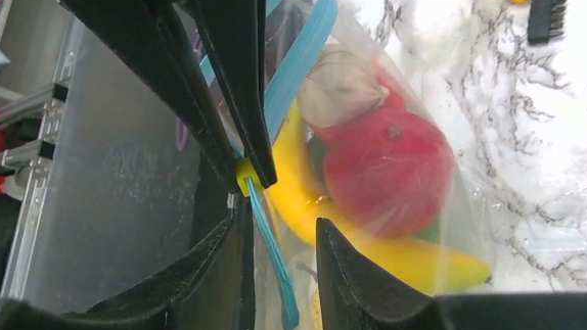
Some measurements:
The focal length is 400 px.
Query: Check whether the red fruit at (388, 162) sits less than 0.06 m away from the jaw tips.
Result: No.
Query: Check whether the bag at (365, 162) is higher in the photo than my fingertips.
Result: Yes.
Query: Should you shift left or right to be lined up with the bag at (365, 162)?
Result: Right.
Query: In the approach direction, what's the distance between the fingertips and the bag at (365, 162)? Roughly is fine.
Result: 2 in.
